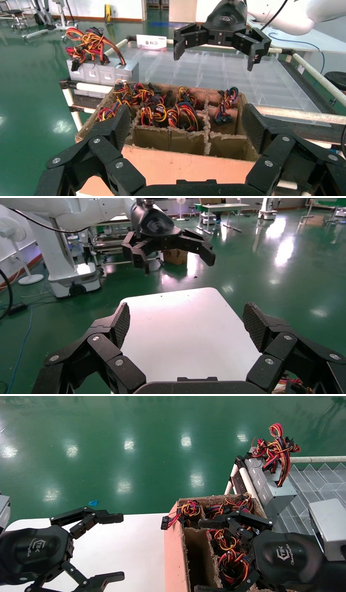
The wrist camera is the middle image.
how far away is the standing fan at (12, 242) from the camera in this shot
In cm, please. About 263.8cm
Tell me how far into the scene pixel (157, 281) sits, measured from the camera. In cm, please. About 262.8cm
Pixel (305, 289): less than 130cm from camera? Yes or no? No
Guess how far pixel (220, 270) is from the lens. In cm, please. About 291.8cm
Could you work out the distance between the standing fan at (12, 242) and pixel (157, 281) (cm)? About 224.2cm
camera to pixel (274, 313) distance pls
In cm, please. About 198.1cm
